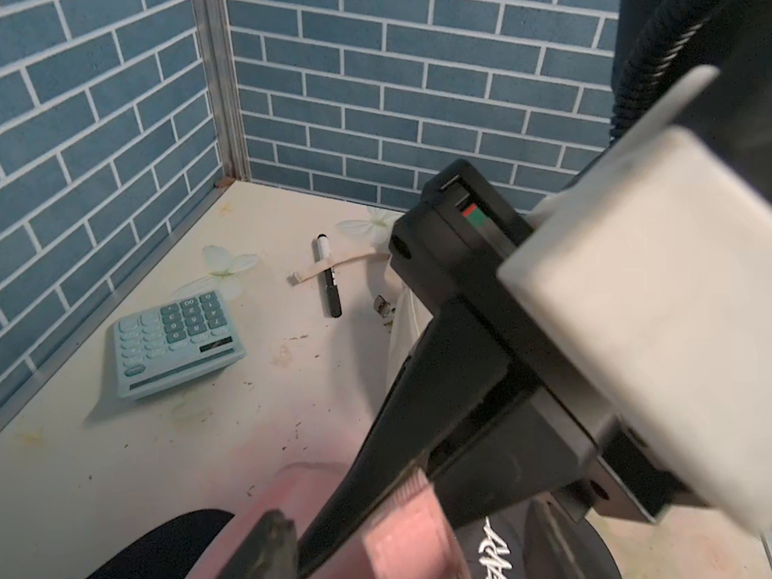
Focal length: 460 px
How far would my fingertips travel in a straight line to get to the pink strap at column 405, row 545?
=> Approximately 0.005 m.
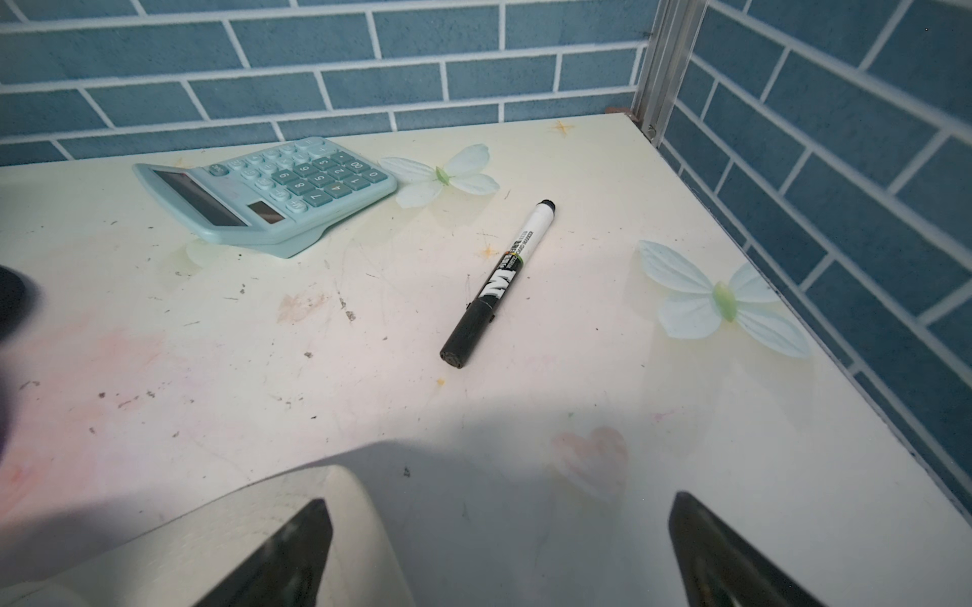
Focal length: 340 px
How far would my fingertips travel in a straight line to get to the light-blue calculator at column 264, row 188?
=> Approximately 0.275 m.
